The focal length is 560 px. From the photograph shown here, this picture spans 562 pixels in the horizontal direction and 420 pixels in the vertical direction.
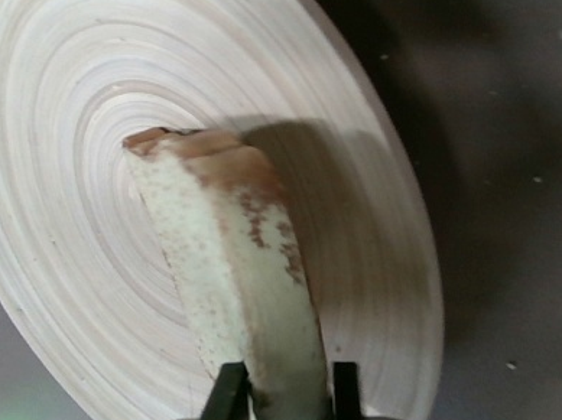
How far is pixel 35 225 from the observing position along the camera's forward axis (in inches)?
13.28

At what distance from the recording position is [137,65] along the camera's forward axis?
0.796 feet

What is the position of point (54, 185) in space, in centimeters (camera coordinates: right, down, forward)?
(-12.5, -1.4, 31.9)

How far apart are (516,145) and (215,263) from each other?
0.105 metres

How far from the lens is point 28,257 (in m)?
0.347

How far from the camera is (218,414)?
0.442 feet

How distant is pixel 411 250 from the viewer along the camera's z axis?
0.566 feet

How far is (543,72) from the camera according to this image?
16.4 cm

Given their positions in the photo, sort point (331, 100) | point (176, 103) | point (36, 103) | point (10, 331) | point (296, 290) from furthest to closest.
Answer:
point (10, 331) > point (36, 103) > point (176, 103) > point (331, 100) > point (296, 290)

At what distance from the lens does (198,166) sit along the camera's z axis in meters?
0.148

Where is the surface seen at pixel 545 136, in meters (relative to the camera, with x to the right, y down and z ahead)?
(0.085, -0.024, 0.172)

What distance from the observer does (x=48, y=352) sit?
1.172 ft

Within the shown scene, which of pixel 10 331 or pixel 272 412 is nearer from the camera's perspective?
pixel 272 412

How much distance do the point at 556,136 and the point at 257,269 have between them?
104 mm

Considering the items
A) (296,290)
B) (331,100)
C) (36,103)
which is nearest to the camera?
(296,290)

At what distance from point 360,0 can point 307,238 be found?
0.090 metres

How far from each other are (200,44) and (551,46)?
0.122m

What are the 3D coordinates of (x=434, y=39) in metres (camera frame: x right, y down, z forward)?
(0.051, -0.057, 0.181)

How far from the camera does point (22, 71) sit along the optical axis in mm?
283

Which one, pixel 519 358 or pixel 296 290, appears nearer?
pixel 296 290

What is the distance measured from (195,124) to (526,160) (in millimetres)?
134

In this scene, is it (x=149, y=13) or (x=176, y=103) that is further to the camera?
(x=176, y=103)

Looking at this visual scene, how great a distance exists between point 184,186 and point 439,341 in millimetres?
95
